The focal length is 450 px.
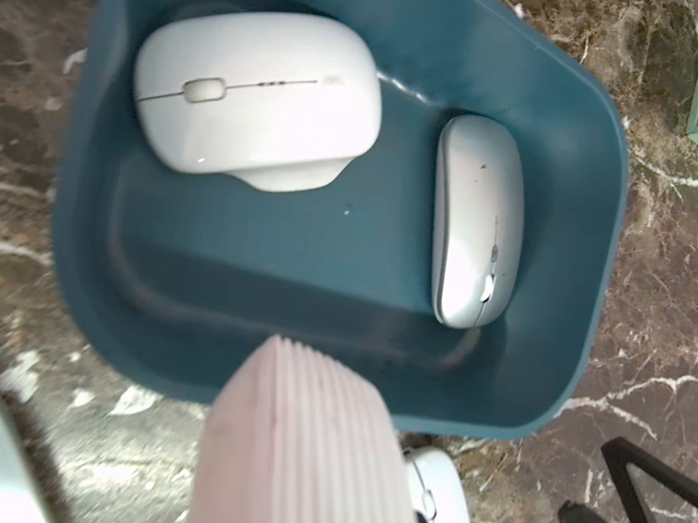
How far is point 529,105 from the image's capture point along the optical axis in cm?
24.7

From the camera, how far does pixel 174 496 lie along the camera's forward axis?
206 millimetres

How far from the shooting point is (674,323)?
40.8 centimetres

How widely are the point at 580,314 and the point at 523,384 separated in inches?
1.79

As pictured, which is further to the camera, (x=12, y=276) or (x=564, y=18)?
(x=564, y=18)

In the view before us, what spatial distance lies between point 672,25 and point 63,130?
421 millimetres

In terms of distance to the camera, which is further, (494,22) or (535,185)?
(535,185)

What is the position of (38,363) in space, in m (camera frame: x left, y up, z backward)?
(0.126, -0.039, -0.175)

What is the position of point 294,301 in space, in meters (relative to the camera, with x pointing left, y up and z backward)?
(0.028, -0.019, -0.227)

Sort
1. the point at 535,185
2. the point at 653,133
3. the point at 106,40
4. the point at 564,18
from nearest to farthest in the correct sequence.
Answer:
1. the point at 106,40
2. the point at 535,185
3. the point at 564,18
4. the point at 653,133

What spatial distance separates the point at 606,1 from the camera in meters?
0.325

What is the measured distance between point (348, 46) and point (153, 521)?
0.726 ft

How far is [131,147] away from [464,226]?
0.165 metres

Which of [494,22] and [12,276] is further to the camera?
[494,22]

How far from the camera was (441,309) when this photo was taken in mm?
255

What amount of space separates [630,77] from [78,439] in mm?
407

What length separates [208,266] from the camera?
20.4cm

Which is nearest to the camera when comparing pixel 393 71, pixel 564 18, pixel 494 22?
pixel 494 22

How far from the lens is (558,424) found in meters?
0.344

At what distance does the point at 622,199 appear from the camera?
0.794 feet

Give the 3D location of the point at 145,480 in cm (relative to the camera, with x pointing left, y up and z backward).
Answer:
(9.4, -9.4, -19.9)

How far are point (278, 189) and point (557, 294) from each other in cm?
16.3

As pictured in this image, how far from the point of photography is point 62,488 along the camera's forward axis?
7.19 inches
